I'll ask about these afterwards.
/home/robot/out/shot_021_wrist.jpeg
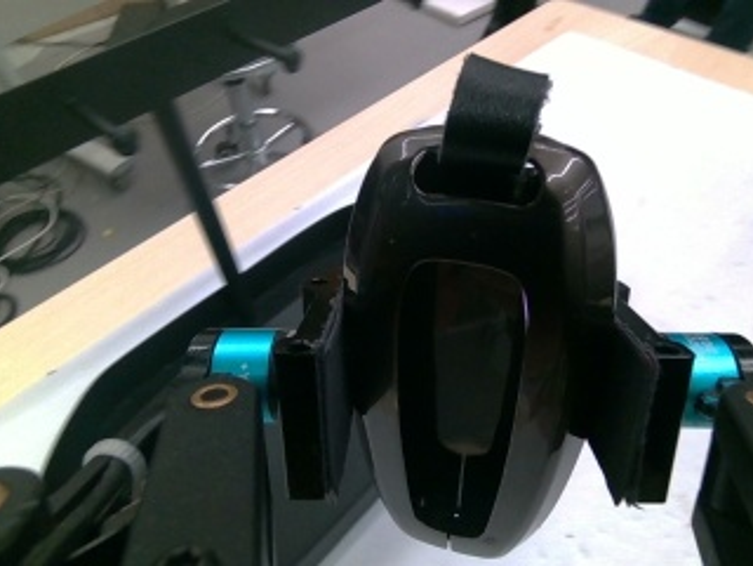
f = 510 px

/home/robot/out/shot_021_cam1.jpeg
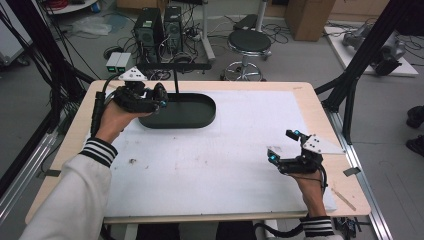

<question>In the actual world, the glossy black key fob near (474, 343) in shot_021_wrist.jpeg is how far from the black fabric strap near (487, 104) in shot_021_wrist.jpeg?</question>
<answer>roughly 37 millimetres</answer>
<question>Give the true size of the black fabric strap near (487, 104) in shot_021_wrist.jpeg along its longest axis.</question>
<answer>roughly 19 millimetres</answer>
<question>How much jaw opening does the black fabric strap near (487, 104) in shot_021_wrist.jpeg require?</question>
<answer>roughly 12 millimetres</answer>
